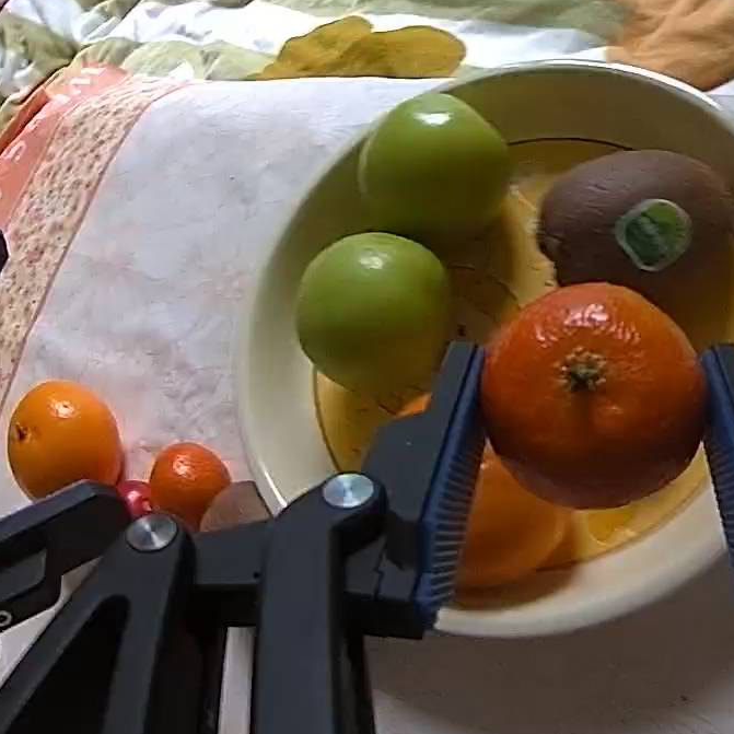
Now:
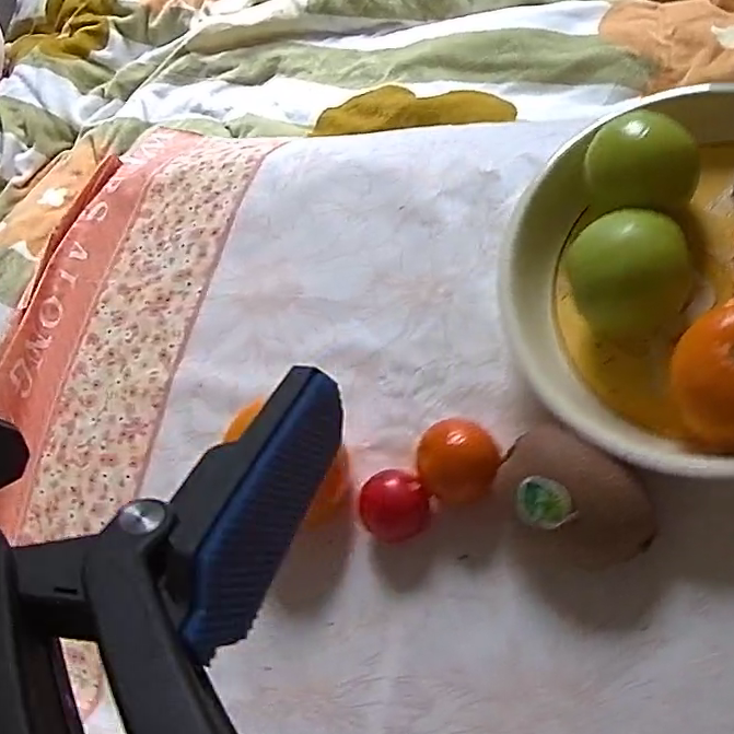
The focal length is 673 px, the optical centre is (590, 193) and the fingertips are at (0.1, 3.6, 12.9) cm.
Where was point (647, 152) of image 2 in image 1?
[435, 156]
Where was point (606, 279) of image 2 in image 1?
[321, 328]
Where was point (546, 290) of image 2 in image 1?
[294, 319]
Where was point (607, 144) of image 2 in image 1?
[386, 144]
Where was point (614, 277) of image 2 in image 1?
[330, 326]
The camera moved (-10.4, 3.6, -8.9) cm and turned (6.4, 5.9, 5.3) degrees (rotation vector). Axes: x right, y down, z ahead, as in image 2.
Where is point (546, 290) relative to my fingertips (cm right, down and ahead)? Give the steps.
Match in image 1: (294, 319)
Lens distortion: large, but it has little effect on this depth
With the camera's turn undone = (294, 319) rotated by (-6.4, -5.9, -5.3) degrees = (214, 441)
Disparity in x = 214 - 546 = -332 px
Pixels from centre = 214 - 590 = -376 px
Depth = (focal length × move right - pixels from centre × move ahead) / disparity = (673 × (-10.4) - (-376) × (-8.9)) / (-332) = (-6999.2 - 3346.4) / (-332) = -10345.6 / (-332) = 31.2 cm
Right of the camera = (x - centre x) × depth / focal length = (546 - 590) × 31.2 / 673 = -2.0 cm
Down from the camera = (y - centre y) × depth / focal length = (290 - 193) × 31.2 / 673 = 4.5 cm
From the fingertips = (right, down, depth) - fingertips = (-2.0, 4.5, 31.2) - (0.1, 3.6, 12.9) = (-2.1, 0.9, 18.3) cm
Would closing now pinch that exact spot? no
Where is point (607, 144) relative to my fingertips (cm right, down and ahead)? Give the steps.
Match in image 1: (386, 144)
Lens distortion: small
With the camera's turn undone = (386, 144) rotated by (-6.4, -5.9, -5.3) degrees = (307, 242)
Disparity in x = 307 - 607 = -300 px
Pixels from centre = 307 - 590 = -283 px
Depth = (focal length × move right - pixels from centre × move ahead) / disparity = (673 × (-10.4) - (-283) × (-8.9)) / (-300) = (-6999.2 - 2518.7) / (-300) = -9517.9 / (-300) = 31.7 cm
Right of the camera = (x - centre x) × depth / focal length = (607 - 590) × 31.7 / 673 = 0.8 cm
Down from the camera = (y - centre y) × depth / focal length = (144 - 193) × 31.7 / 673 = -2.3 cm
From the fingertips = (right, down, depth) - fingertips = (0.8, -2.3, 31.7) - (0.1, 3.6, 12.9) = (0.7, -5.9, 18.8) cm
Would closing now pinch that exact spot? no
